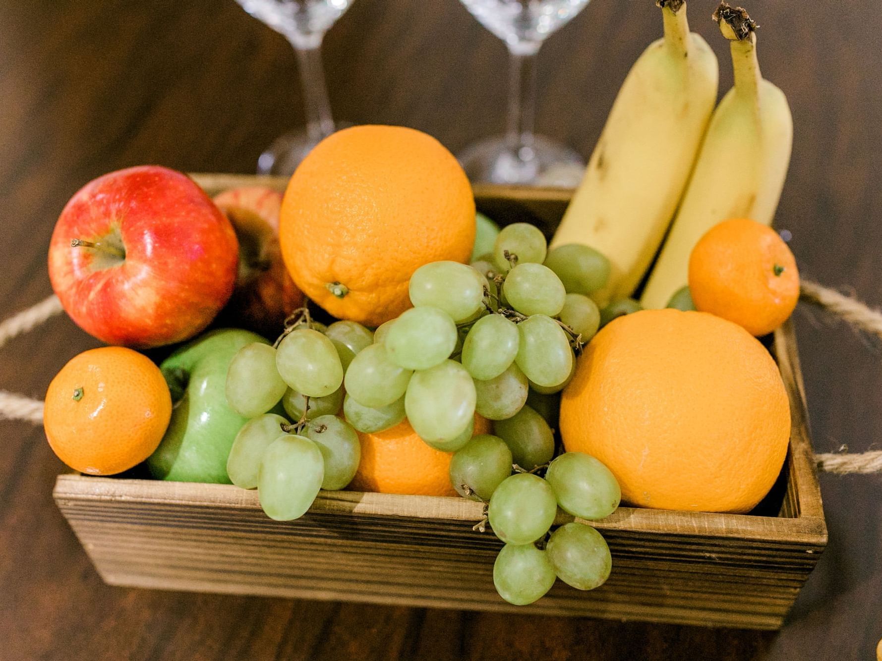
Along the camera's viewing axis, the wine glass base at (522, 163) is 60 cm out.
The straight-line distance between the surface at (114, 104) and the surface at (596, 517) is 45 cm.
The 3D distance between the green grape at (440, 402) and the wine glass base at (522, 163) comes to 30 cm.
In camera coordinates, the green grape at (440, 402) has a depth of 33 cm.
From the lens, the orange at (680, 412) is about 35 cm away.
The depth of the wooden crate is 36 cm.
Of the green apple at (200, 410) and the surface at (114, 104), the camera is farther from the surface at (114, 104).
